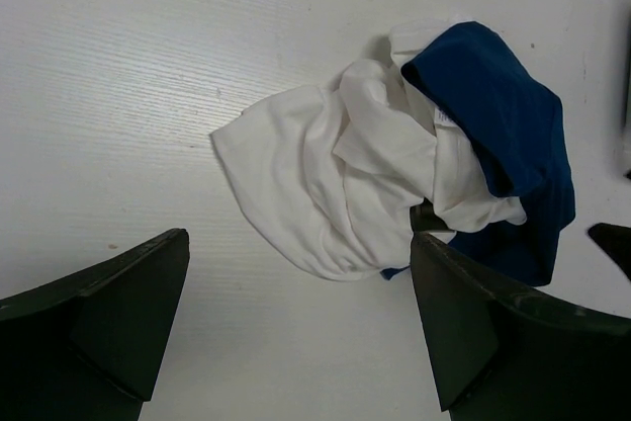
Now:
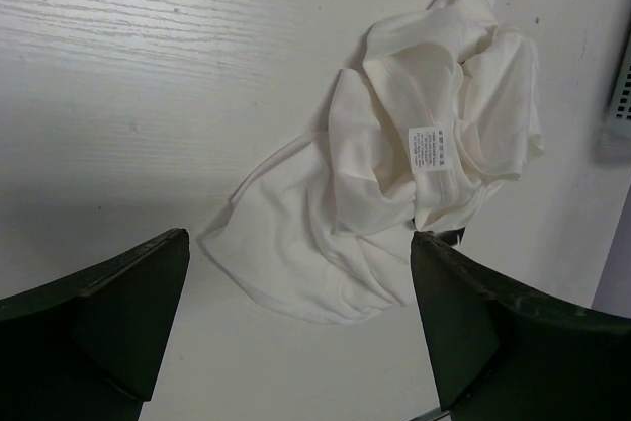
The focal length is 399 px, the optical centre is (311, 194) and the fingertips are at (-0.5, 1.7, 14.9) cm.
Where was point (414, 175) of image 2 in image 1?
[435, 126]
